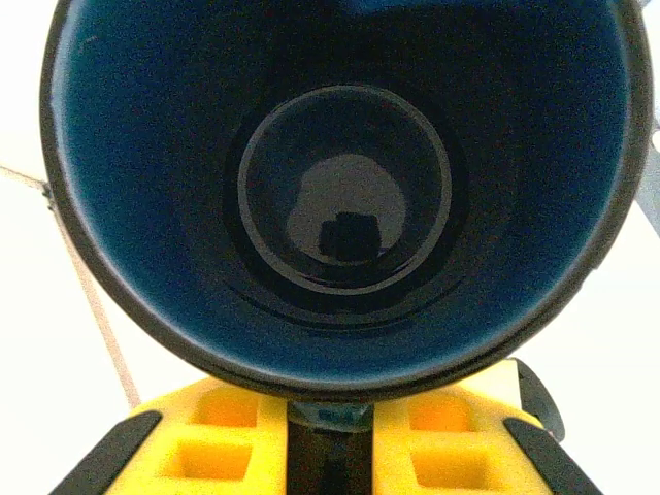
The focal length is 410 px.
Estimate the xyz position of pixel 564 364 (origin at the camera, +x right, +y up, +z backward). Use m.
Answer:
(0.404, -0.203, -0.685)

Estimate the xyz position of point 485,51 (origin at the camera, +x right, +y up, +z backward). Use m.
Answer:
(0.035, 0.043, -0.089)

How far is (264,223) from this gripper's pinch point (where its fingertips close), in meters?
0.05

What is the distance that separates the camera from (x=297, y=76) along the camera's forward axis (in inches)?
4.68

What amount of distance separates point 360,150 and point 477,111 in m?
0.04

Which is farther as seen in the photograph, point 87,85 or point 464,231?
point 464,231

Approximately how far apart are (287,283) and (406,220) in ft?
0.14

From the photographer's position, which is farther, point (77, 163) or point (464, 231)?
point (464, 231)

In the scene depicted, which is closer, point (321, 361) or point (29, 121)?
point (321, 361)

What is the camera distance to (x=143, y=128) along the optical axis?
0.273 feet

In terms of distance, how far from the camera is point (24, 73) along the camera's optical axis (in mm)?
517

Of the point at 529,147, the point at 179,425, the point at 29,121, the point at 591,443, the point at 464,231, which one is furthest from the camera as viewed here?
the point at 591,443

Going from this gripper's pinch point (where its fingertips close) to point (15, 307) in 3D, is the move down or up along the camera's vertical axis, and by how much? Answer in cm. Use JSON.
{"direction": "down", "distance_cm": 5.1}

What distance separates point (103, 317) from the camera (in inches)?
27.92

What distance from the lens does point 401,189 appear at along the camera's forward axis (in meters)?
0.13

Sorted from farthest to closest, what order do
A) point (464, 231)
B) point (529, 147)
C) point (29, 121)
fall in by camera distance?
point (29, 121), point (464, 231), point (529, 147)

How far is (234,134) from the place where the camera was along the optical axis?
0.12 meters

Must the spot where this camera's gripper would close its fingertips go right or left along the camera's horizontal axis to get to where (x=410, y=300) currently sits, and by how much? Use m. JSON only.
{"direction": "right", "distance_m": 0.023}

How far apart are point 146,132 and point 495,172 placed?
0.08 m

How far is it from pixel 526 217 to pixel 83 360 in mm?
672

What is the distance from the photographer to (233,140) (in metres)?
0.12

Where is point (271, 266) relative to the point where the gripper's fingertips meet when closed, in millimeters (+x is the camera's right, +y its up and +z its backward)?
(-19, 23, -31)

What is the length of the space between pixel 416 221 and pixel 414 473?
86 mm

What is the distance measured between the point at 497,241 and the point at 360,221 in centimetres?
4.9

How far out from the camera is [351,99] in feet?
0.41

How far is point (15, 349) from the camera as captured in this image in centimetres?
48.8

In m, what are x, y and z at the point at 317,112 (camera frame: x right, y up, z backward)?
(-0.004, 0.042, -0.128)
